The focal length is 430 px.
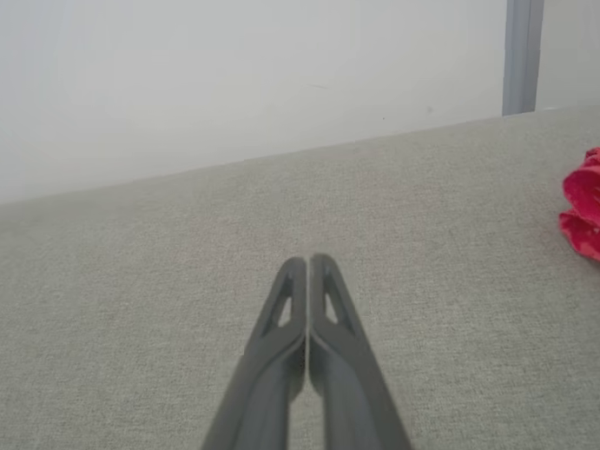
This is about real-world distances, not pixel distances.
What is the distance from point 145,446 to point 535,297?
0.720 ft

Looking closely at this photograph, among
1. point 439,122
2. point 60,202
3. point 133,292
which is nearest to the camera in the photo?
point 133,292

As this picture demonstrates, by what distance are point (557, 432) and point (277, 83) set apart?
0.53m

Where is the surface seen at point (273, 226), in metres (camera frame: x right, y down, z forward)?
(-0.021, 0.001, 0.339)

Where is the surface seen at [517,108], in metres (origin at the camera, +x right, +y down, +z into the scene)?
(0.332, -0.179, 0.643)

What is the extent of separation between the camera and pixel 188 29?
22.27 inches

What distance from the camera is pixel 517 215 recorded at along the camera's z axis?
293 millimetres

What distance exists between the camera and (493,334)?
225 millimetres

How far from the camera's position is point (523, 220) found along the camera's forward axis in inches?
11.31

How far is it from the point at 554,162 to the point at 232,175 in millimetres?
291

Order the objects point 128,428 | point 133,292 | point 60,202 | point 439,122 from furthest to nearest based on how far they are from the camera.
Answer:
1. point 439,122
2. point 60,202
3. point 133,292
4. point 128,428

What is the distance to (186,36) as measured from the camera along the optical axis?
1.874ft

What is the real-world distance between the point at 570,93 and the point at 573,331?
1.922 ft

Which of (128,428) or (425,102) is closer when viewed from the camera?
(128,428)

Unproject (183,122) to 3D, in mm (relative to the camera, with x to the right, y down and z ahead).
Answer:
(-178, -156, 645)

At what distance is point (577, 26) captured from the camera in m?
0.60

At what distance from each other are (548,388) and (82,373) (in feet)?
0.83

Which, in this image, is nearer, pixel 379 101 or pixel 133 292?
pixel 133 292

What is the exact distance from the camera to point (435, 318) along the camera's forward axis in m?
0.24

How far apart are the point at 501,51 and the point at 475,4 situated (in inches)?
3.06

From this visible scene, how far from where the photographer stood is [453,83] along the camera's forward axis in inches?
23.78

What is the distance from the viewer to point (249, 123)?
0.65m
